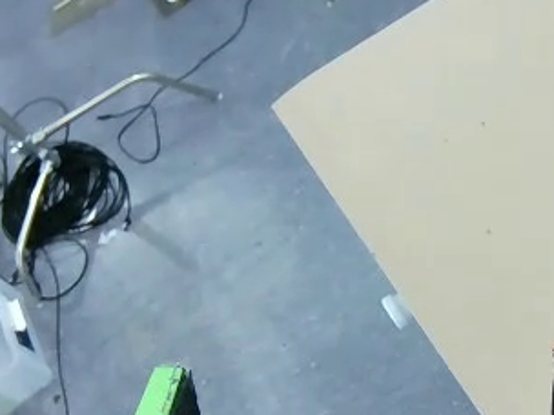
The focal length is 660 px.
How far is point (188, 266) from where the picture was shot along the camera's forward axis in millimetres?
1677

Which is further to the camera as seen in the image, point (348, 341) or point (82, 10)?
point (82, 10)

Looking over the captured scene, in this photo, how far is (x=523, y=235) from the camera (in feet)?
1.441

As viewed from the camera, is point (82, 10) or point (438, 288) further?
point (82, 10)

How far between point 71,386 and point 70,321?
189mm

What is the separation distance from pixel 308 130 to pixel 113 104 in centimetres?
165.2

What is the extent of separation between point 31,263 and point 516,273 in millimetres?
1733

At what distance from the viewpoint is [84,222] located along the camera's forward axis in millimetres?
1880

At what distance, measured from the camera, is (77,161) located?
1979 millimetres

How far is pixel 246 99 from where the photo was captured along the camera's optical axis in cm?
186.7

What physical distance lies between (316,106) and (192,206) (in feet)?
4.024

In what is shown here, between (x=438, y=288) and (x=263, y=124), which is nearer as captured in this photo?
(x=438, y=288)

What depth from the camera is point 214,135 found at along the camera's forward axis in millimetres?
1850

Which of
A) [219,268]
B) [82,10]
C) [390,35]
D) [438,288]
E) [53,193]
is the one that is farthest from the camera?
[82,10]

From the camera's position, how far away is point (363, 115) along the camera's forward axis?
0.540 m

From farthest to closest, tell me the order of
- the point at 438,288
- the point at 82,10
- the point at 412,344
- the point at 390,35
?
1. the point at 82,10
2. the point at 412,344
3. the point at 390,35
4. the point at 438,288

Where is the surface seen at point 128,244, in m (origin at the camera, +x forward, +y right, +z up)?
(1.788, -0.409, -0.103)

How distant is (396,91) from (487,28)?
10.0 centimetres

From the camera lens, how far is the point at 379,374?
1.353 m

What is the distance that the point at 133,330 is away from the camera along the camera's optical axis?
5.405 feet

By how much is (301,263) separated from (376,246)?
1.075 m

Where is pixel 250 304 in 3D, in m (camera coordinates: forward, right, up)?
(1.553, -0.064, -0.230)

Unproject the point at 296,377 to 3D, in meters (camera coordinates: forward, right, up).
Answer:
(1.423, 0.038, -0.374)
